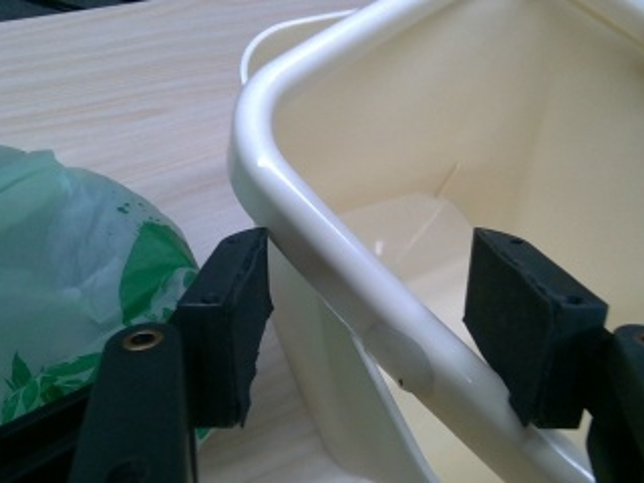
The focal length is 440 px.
Report the depth value at pixel (190, 69). Around 325 millimetres
Need depth of pixel (87, 210) from the camera. Around 168 millimetres
Tell me the distance between the camera and pixel (147, 349). Around 67 millimetres
